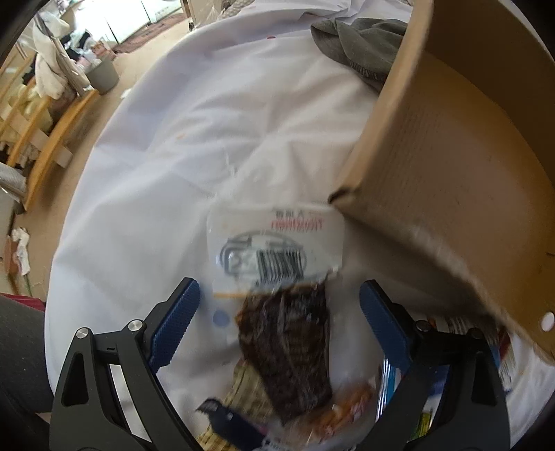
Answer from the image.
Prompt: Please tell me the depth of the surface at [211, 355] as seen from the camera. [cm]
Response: 9.6 centimetres

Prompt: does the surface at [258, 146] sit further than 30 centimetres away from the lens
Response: Nope

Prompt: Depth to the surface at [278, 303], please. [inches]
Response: 3.9 inches

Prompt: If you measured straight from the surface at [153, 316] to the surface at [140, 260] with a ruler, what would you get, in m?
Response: 0.049 metres

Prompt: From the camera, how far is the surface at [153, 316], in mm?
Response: 70 millimetres

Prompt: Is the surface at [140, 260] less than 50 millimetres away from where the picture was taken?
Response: Nope

